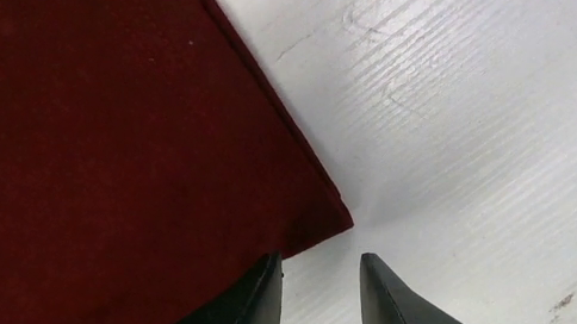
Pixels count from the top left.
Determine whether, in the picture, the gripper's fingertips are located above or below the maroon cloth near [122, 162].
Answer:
below
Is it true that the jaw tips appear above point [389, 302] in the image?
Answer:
yes
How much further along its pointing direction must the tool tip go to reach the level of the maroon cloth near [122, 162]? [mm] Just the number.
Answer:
20
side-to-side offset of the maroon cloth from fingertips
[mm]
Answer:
left 60
